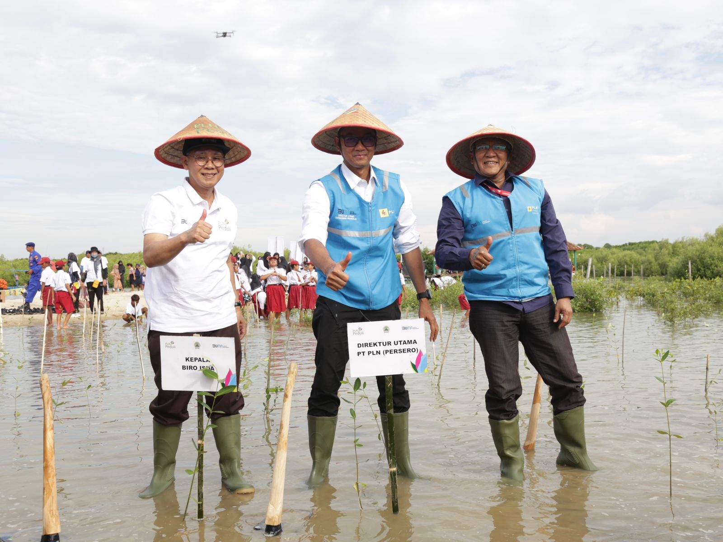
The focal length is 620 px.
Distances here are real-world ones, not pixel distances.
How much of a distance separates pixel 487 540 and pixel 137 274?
29947mm

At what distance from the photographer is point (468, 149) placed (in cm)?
414

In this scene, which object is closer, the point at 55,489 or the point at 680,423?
the point at 55,489

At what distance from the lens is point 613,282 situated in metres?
33.0

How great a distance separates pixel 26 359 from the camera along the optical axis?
10219 millimetres

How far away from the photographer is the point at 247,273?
18109mm

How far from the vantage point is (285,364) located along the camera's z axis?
919cm

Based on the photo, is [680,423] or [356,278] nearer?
[356,278]

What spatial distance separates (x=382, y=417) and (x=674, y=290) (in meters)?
14.5

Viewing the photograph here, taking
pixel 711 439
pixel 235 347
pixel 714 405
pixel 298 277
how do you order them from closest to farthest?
pixel 235 347 < pixel 711 439 < pixel 714 405 < pixel 298 277

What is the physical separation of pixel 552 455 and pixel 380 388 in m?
1.37

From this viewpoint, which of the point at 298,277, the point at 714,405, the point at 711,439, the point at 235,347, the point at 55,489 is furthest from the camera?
the point at 298,277

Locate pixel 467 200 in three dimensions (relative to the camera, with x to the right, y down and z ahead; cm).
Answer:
(66, -44, 384)

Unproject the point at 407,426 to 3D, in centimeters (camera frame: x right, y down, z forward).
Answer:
(28, 96, 382)

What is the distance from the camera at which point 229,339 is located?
337cm

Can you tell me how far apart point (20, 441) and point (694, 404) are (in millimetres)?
5830

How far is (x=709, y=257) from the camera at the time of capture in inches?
1241

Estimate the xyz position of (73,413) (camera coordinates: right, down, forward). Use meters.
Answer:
(-2.77, 1.38, 5.94)

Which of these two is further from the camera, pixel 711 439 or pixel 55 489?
pixel 711 439

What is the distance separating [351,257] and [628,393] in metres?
4.21

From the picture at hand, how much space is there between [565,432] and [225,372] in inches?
83.7

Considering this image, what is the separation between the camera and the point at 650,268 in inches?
1777

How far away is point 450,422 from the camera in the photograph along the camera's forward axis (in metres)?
5.35
